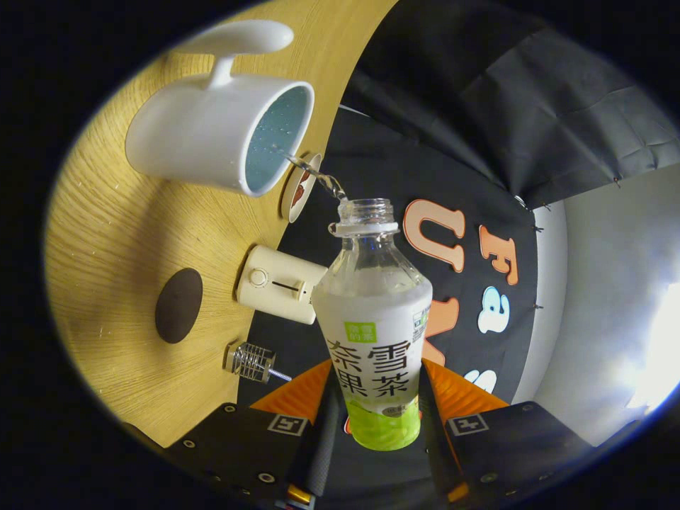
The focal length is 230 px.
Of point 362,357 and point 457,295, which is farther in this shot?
point 457,295

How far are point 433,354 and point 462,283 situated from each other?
1.007 feet

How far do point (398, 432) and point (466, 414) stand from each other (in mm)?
65

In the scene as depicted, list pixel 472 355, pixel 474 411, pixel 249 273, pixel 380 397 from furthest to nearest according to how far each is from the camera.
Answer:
pixel 472 355
pixel 249 273
pixel 380 397
pixel 474 411

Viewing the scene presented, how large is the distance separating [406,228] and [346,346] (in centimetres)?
67.7

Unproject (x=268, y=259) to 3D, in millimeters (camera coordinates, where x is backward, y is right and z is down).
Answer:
(-344, -109, 7)

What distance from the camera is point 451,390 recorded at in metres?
0.083

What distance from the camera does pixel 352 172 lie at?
0.710m

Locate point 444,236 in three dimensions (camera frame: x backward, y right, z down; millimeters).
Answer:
(-758, 366, -77)

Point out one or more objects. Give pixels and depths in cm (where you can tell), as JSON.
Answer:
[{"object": "bottle", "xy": [375, 326], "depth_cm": 8.3}, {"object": "white cup", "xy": [204, 139]}, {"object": "small round dish", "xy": [297, 188]}, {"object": "wooden table", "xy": [112, 234]}, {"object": "dark round coaster", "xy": [178, 304]}]

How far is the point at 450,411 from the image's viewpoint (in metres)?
0.066

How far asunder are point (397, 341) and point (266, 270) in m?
0.289

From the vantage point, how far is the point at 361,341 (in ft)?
0.287

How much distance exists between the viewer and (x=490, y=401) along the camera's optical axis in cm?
6.5

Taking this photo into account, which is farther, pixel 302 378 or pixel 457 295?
pixel 457 295

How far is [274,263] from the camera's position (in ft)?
1.129

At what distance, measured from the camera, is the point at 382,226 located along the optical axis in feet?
0.301

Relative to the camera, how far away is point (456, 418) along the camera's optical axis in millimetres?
56
